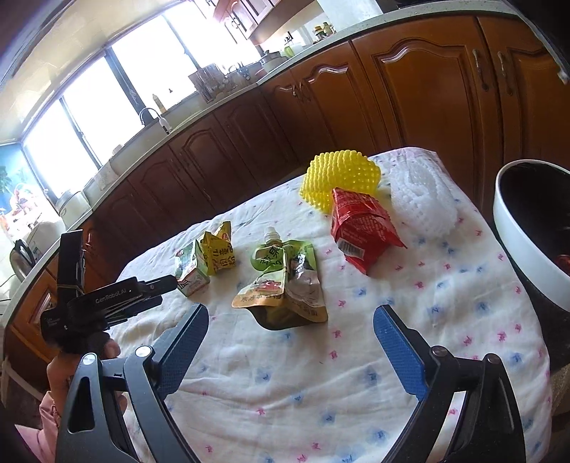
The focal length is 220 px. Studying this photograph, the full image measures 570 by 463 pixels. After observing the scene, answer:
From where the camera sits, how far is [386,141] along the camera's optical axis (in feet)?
2.43

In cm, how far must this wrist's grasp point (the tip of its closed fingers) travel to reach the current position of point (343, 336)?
6.5

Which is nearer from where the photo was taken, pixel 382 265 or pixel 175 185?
pixel 382 265

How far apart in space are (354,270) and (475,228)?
5.16 inches

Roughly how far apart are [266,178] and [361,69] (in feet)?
3.48

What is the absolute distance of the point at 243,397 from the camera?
0.506 ft

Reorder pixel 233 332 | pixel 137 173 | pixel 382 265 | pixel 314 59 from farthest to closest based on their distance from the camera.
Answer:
pixel 137 173 → pixel 314 59 → pixel 233 332 → pixel 382 265

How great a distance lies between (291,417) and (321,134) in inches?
47.34

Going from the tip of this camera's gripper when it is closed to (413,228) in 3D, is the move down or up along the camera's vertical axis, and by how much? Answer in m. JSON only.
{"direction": "up", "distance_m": 0.052}

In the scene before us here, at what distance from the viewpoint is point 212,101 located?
140.1 cm

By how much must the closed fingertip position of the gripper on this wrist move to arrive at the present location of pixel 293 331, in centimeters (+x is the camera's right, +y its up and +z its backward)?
(0.3, -4.2, -5.7)

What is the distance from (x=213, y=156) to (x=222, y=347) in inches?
53.91

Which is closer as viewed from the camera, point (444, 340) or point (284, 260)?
point (444, 340)

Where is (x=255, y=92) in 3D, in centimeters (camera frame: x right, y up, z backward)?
(-22.4, 101.1, -120.1)

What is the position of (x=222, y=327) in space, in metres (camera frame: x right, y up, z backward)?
(-0.076, -0.094, -0.227)

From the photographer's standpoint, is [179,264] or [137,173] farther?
[137,173]

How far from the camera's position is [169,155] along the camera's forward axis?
1.19m

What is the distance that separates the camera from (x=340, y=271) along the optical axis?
0.21 m

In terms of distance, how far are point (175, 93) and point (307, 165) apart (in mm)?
1348

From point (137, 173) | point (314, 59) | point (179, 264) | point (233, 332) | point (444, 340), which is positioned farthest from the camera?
point (137, 173)

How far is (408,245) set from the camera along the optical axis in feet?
0.62

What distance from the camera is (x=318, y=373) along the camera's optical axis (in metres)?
0.15

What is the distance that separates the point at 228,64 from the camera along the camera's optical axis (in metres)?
1.37

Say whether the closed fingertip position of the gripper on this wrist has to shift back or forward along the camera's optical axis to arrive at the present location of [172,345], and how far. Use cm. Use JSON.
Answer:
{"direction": "back", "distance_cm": 5.4}

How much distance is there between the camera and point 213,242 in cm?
27.9

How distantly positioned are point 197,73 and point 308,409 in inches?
79.06

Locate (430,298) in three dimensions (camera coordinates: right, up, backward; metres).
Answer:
(0.111, -0.043, -0.143)
